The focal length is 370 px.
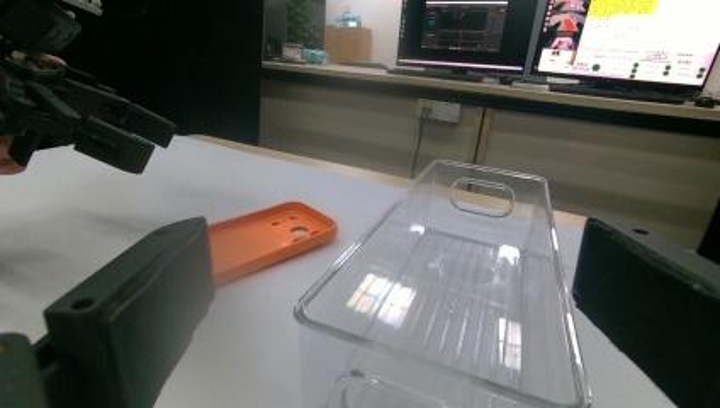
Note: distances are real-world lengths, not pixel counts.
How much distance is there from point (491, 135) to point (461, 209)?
1.226 meters

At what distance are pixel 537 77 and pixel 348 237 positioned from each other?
5.273ft

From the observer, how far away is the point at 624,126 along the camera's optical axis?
4.178ft

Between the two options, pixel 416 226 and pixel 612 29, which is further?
pixel 612 29

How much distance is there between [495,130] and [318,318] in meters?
1.457

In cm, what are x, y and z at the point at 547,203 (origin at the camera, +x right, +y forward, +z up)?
(13.4, 26.2, 0.0)

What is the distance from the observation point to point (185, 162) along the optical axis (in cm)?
51.9

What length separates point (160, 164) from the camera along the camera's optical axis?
505mm

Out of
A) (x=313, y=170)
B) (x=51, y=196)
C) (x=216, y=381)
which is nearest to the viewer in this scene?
(x=216, y=381)

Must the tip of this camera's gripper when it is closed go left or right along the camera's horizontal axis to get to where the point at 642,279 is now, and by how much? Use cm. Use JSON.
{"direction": "right", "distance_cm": 4.8}

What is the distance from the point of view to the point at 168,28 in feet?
4.768

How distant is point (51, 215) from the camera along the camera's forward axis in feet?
1.142

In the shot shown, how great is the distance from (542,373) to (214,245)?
25.7 cm

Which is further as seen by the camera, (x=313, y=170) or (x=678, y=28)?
(x=678, y=28)

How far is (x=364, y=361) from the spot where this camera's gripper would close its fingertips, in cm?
5.0

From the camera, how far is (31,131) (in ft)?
0.758

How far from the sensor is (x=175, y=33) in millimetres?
1463

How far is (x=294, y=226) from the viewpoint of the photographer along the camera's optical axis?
35.3 centimetres

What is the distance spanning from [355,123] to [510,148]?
0.658 m

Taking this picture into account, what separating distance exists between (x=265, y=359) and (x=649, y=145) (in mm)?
1518

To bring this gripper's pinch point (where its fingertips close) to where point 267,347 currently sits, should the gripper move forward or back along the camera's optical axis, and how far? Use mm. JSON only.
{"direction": "forward", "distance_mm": 104}

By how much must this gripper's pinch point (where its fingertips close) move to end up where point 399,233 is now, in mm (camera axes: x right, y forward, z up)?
(20, 151, -15)

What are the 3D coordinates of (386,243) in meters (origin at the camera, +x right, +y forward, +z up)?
(0.017, 0.228, -0.025)

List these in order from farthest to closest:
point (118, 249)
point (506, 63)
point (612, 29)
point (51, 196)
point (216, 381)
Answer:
point (506, 63)
point (612, 29)
point (51, 196)
point (118, 249)
point (216, 381)

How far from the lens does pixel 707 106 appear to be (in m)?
1.265

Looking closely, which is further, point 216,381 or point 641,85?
point 641,85

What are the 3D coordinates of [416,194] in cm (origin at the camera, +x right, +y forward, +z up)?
(4.5, 29.1, 0.7)
